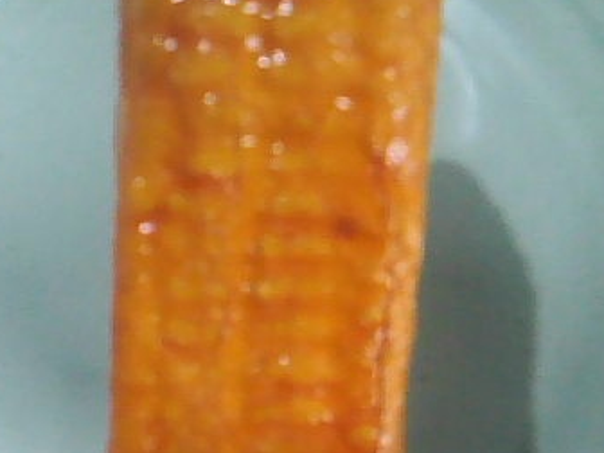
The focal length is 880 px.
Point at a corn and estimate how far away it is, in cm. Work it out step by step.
Pixel: (277, 63)
Endpoints: (114, 370), (405, 381)
Size in pixels = √((405 − 114)² + (381 − 370)²) = 291 px
Real size ≈ 3.2 cm
Distance from the camera = focal length × real size / size in pixels = 880 × 3.2 / 291 = 9.7 cm
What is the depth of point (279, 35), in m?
0.090
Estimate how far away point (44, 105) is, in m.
0.188
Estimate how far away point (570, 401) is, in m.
0.158
